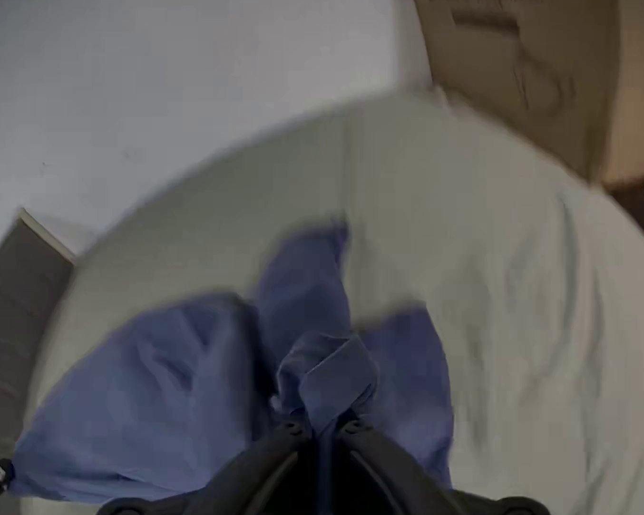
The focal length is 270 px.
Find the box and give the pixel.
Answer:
(529,49)

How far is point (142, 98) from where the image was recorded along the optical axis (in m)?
0.579

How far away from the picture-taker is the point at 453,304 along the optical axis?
0.655 ft

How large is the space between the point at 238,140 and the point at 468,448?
71.1cm

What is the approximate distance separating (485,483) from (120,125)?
1031 mm

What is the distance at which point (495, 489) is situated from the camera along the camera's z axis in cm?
10.4

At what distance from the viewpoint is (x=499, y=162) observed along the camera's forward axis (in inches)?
11.42

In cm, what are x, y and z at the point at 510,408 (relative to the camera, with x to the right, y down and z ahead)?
(13.1, 9.8, 13.5)

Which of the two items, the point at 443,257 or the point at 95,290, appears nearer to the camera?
the point at 443,257

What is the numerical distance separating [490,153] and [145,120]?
0.848 meters

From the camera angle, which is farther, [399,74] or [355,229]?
[399,74]

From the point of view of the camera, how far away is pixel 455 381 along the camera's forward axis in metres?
0.161

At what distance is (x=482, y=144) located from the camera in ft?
1.061

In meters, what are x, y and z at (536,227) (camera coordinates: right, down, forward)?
(0.215, -0.039, 0.217)

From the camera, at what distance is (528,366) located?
14.8 centimetres

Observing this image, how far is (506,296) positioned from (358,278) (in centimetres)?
13.2

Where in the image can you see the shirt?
(178,395)

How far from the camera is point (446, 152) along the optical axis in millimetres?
329

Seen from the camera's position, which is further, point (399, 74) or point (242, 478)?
point (399, 74)
